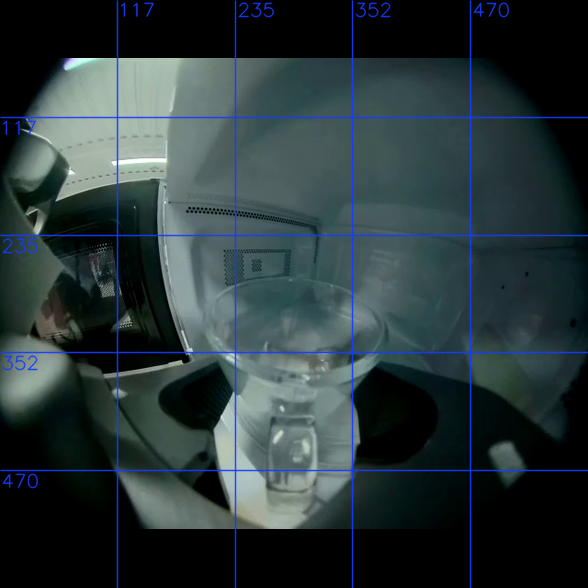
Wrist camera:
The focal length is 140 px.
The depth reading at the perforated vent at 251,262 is 21.7 centimeters.
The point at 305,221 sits 22.3 centimeters from the camera.
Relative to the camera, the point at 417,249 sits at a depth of 15.9 centimeters.
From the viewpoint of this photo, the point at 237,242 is 18.2 centimeters away.
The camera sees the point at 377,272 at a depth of 21.6 centimeters.
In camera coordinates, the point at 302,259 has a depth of 27.8 centimeters.
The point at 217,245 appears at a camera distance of 15.8 centimeters.
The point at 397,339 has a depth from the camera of 19.6 centimeters.
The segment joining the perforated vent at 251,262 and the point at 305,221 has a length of 11.6 centimeters.
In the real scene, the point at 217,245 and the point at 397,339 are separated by 30.8 centimeters, point to point.
